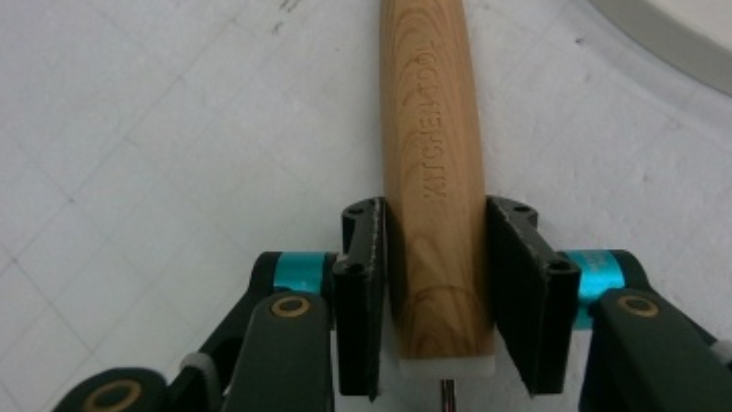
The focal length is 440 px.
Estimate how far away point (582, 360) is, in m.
0.088
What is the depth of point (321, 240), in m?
0.115
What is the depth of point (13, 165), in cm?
13.5
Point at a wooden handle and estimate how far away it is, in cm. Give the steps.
Pixel: (432, 149)
Opposite edges: (383, 169), (482, 163)
Apparent size = sqrt((482 - 383)^2 + (169 - 163)^2) = 99 px
Physical size: about 2.1 cm
Distance = focal length * physical size / apparent size = 440 * 2.1 / 99 = 9.3 cm
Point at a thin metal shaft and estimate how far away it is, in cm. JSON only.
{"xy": [447, 384], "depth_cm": 8.7}
